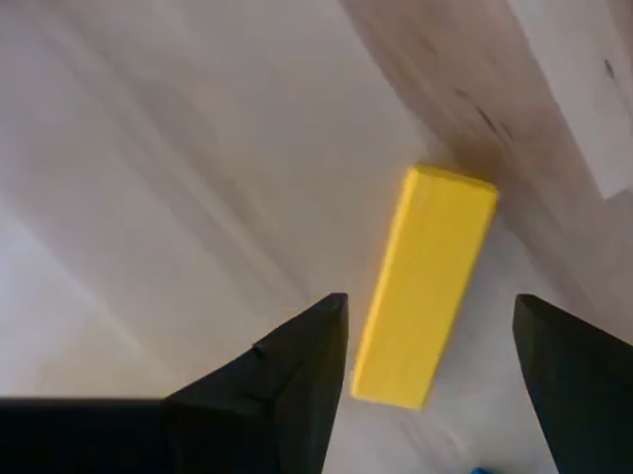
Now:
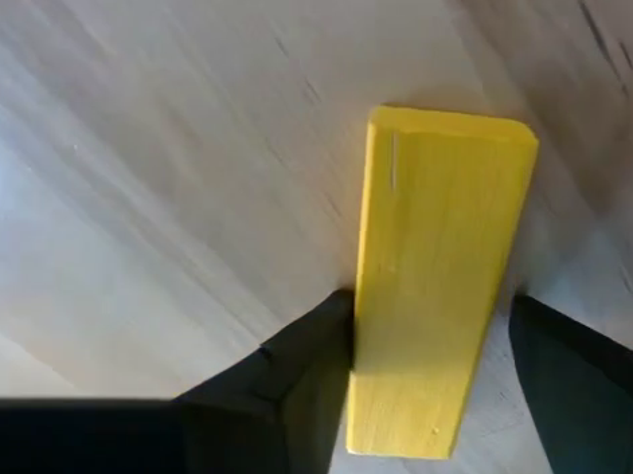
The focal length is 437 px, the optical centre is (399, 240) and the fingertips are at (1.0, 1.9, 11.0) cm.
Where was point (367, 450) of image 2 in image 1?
[365, 396]
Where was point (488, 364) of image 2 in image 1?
[457, 338]
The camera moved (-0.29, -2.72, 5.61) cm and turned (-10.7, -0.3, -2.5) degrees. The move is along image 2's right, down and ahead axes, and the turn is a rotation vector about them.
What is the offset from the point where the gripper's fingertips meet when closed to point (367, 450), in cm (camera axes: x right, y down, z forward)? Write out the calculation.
Match in image 1: (365, 396)
Lens distortion: small
Corrected for the turn = (365, 396) rotated by (10.7, 0.3, 2.5) degrees = (364, 307)
Shift in y = 307 - 450 = -143 px
Pixels from centre = 307 - 240 = 67 px
Depth = (focal length * move down - pixels from centre * move ahead) / shift = (437 * (-2.72) - 67 * 5.61) / (-143) = (-1188.64 - 375.87) / (-143) = -1564.51 / (-143) = 10.9 cm
Right of the camera = (x - centre x) * depth / focal length = (367 - 399) * 10.9 / 437 = -0.8 cm
Down from the camera = (y - centre y) * depth / focal length = (450 - 240) * 10.9 / 437 = 5.2 cm
From the fingertips = (right, down, depth) - fingertips = (-0.8, 5.2, 10.9) - (1.0, 1.9, 11.0) = (-1.8, 3.3, -0.1) cm
Is that point where the fingertips would close? no
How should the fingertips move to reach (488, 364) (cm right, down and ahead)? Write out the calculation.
Match in image 1: (457, 338)
Lens distortion: small
Corrected for the turn = (457, 338) rotated by (10.7, 0.3, 2.5) degrees = (455, 257)
Shift in y = 257 - 364 = -107 px
Pixels from centre = 257 - 240 = 17 px
Depth = (focal length * move down - pixels from centre * move ahead) / shift = (437 * (-2.72) - 17 * 5.61) / (-107) = (-1188.64 - 95.37) / (-107) = -1284.01 / (-107) = 12.0 cm
Right of the camera = (x - centre x) * depth / focal length = (488 - 399) * 12.0 / 437 = 2.4 cm
Down from the camera = (y - centre y) * depth / focal length = (364 - 240) * 12.0 / 437 = 3.4 cm
From the fingertips = (right, down, depth) - fingertips = (2.4, 3.4, 12.0) - (1.0, 1.9, 11.0) = (1.4, 1.5, 1.0) cm
Is that point where the fingertips would close? no
